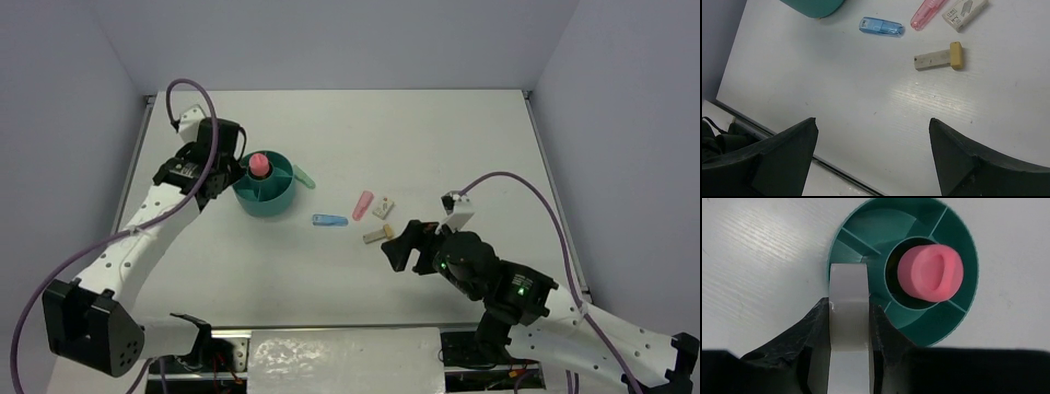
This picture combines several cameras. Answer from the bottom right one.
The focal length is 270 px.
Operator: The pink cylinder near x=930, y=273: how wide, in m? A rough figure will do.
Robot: About 0.05 m across.
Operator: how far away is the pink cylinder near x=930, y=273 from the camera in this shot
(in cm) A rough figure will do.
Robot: Looks like 20 cm.
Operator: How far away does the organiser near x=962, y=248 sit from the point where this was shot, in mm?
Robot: The camera is 277 mm from the organiser near x=962, y=248.
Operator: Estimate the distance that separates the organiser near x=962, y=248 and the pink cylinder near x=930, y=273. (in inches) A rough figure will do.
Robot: Looks like 4 in.
